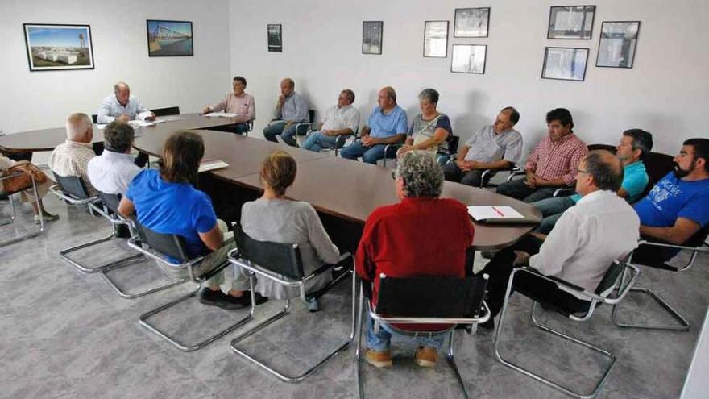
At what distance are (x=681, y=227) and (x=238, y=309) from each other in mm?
2686

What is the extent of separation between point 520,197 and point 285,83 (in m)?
3.67

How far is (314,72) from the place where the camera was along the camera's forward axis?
668cm

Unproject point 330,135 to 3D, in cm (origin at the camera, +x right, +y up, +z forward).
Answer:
(-29, 78, 576)

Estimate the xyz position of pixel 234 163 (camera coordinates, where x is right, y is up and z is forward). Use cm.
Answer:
(-91, 28, 355)

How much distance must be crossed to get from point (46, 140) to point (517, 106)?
4.63m

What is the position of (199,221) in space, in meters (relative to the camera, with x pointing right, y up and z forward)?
(-0.83, -0.12, 2.49)

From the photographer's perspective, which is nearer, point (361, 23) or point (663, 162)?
point (663, 162)

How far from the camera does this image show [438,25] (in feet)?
17.4

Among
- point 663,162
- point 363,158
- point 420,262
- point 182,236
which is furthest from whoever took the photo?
point 363,158

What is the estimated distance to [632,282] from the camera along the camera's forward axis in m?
2.29

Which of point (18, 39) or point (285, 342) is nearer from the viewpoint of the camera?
point (285, 342)

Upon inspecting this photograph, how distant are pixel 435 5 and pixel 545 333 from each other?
3893mm

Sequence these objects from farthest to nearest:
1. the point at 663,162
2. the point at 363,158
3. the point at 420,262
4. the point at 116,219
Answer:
the point at 363,158
the point at 663,162
the point at 116,219
the point at 420,262

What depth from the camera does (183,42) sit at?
718 cm

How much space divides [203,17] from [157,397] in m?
6.50

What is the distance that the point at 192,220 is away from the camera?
2.48 meters

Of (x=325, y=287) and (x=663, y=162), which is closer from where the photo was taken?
(x=325, y=287)

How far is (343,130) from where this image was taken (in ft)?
18.7

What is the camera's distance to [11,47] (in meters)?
5.60

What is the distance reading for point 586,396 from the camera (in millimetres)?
2281

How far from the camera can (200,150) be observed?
2604 millimetres

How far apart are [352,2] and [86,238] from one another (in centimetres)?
419
